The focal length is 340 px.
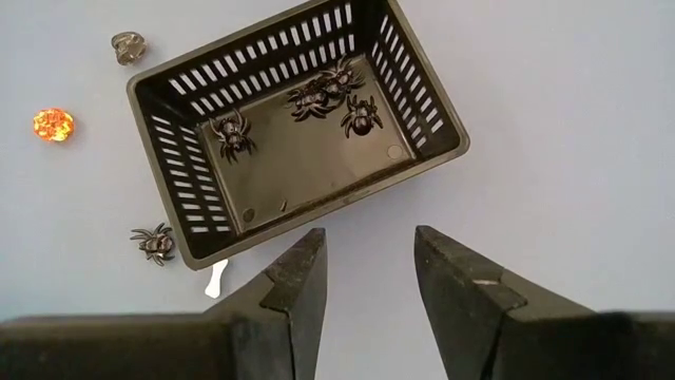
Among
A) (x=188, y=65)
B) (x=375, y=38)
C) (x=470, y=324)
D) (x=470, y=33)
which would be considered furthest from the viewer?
(x=470, y=33)

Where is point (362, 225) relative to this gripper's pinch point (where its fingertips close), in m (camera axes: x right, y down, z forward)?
(0.007, 0.004, 0.113)

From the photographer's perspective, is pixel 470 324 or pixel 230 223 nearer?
pixel 470 324

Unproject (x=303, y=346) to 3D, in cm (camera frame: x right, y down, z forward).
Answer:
(-0.7, 3.3, 7.2)

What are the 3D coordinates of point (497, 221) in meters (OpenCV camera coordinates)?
(0.103, 0.020, 0.218)

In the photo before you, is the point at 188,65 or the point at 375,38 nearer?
the point at 188,65

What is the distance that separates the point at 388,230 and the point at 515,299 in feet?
0.52

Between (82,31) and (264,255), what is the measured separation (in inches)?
8.72

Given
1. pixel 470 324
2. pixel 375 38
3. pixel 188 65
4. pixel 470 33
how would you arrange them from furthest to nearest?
pixel 470 33
pixel 375 38
pixel 188 65
pixel 470 324

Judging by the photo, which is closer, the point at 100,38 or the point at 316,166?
the point at 316,166

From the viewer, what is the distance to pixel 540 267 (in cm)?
21.2

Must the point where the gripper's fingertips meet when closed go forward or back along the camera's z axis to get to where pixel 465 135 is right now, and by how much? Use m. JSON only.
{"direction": "forward", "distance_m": 0.063}

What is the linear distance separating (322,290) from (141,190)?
0.633 feet

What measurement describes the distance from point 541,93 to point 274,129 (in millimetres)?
181

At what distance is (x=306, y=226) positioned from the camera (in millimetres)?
224

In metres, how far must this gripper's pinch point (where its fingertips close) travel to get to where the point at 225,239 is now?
0.12

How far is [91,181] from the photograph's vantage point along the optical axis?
23.9 cm

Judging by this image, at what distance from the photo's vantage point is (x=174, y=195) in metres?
0.18

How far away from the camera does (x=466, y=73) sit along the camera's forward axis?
0.769 ft

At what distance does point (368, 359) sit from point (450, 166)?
0.13 meters

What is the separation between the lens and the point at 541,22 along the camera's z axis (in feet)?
0.78

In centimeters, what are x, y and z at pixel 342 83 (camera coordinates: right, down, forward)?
(0.4, -7.1, 23.2)

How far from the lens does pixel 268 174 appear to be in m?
0.23

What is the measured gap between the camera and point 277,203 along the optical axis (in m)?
0.23

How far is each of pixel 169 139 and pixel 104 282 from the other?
0.11m

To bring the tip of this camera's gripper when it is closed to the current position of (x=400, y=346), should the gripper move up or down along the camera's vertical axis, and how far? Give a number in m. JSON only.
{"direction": "down", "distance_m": 0.077}

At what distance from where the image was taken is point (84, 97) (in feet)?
0.82
